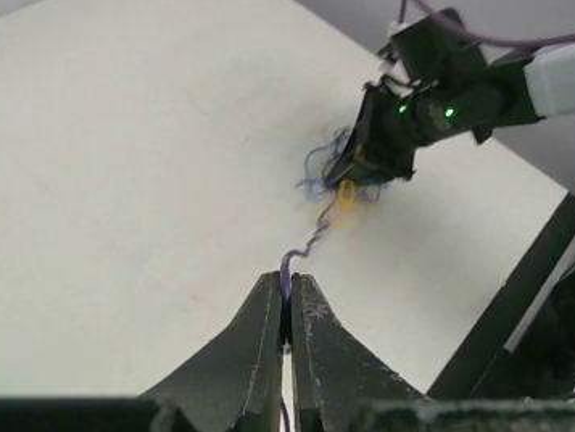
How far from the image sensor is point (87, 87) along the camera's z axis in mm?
777

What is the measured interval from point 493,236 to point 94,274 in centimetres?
47.2

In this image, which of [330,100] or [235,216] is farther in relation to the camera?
[330,100]

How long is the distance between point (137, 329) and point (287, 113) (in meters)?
0.360

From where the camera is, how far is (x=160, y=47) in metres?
0.852

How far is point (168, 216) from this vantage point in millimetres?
689

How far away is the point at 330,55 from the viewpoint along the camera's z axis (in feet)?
3.028

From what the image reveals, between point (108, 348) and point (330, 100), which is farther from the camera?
point (330, 100)

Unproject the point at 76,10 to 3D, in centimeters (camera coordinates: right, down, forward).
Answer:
(-28.8, -28.0, 85.9)

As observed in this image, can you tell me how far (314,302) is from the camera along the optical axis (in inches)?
4.75

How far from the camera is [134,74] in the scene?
0.809 meters

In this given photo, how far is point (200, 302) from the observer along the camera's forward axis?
0.635 metres

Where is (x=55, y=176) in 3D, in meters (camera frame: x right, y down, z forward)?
(-0.252, -0.043, 0.688)

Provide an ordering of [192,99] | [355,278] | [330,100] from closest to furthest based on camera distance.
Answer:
[355,278] < [192,99] < [330,100]

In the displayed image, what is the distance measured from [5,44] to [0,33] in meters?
0.022

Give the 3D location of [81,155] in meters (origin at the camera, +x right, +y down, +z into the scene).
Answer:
(-0.232, -0.068, 0.713)

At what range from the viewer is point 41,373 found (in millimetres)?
558

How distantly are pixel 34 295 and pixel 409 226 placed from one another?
0.421 metres

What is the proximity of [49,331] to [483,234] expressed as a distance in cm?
50.7

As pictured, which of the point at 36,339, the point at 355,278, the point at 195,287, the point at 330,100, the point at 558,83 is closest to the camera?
the point at 558,83

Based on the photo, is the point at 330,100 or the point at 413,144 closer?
the point at 413,144

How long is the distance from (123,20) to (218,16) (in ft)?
0.449

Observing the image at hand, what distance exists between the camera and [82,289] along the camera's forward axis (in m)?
0.616
